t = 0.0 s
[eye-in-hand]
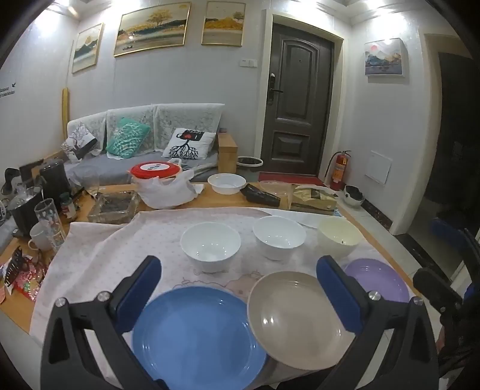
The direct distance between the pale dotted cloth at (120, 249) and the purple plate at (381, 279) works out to twenty-five inches.
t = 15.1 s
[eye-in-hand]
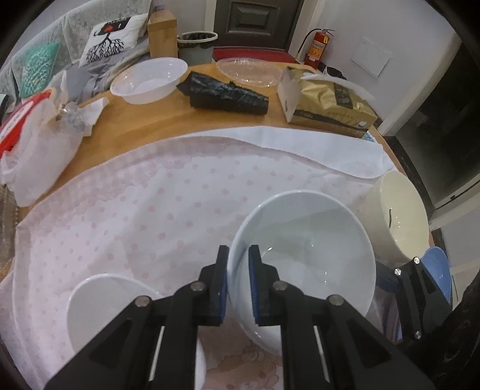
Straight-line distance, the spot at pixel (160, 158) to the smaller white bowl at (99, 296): seven inches.
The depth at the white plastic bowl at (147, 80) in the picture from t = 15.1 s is eleven inches.
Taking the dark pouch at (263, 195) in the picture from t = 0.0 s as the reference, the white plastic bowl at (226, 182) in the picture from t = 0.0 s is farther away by five inches.
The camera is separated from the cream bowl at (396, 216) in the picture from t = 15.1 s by nine inches.
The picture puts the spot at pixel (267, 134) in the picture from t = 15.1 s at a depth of nine inches.
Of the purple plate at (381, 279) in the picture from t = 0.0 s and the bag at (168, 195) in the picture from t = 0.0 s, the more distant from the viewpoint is the bag.
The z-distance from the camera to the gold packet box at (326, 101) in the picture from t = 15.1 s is eight inches.
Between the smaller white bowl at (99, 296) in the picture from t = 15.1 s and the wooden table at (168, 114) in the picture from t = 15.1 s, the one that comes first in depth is the smaller white bowl.
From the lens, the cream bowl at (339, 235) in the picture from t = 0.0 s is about seventeen inches away.
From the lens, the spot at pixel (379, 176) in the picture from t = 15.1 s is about nine inches away.
